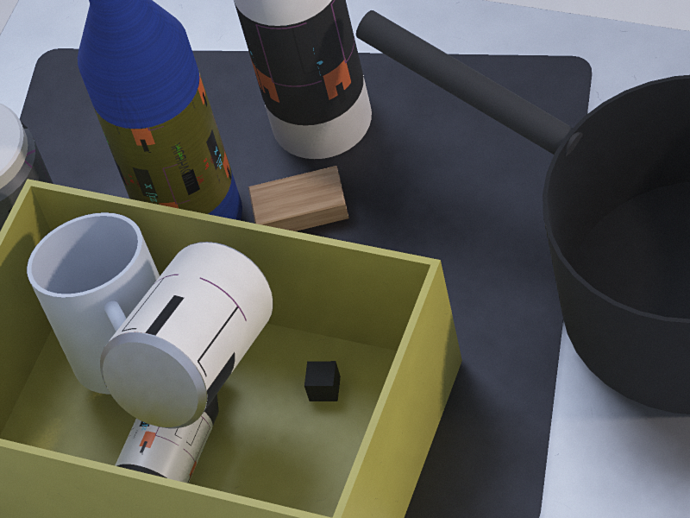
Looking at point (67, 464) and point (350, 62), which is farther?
point (350, 62)

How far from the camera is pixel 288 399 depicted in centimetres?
154.6

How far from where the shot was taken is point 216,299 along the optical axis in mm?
1420

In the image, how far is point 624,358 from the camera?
4.804 ft

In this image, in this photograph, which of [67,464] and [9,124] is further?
[9,124]

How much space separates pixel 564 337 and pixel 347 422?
161mm

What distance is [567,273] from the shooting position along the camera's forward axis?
1.442 metres

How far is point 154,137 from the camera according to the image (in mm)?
1522

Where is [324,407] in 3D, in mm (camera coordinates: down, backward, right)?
(101, -1537, -14)

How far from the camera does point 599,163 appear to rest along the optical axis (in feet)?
5.068

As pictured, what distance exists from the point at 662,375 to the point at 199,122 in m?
0.358

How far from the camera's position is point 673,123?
5.068 ft

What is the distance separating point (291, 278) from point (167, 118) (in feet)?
0.445

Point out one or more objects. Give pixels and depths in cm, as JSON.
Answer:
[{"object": "block", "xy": [299, 200], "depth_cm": 162.3}, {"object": "mug", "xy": [84, 268], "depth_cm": 154.4}]

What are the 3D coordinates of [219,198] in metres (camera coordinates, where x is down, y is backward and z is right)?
(-0.043, -1.603, -0.089)

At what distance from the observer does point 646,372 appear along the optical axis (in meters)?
1.463

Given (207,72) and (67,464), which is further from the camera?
(207,72)

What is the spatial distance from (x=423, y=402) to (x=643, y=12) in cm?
137.0
